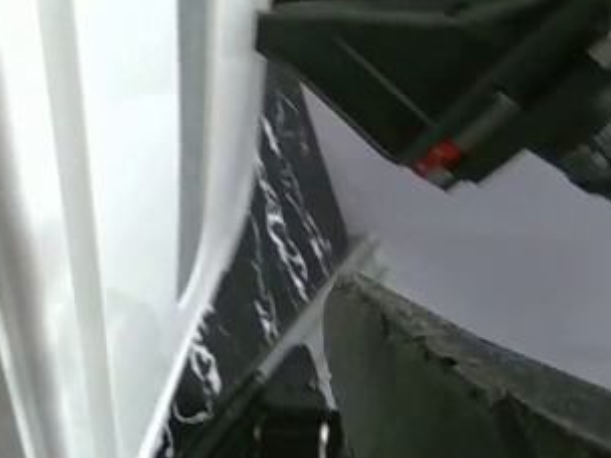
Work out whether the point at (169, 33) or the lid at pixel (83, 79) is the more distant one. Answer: the point at (169, 33)
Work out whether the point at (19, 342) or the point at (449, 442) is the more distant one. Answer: the point at (19, 342)
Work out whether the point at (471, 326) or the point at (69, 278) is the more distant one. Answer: the point at (471, 326)
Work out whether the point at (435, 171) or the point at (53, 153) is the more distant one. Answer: the point at (435, 171)
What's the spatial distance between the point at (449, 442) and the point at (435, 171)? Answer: 24.2 cm
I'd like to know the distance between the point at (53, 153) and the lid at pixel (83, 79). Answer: 1.6 cm
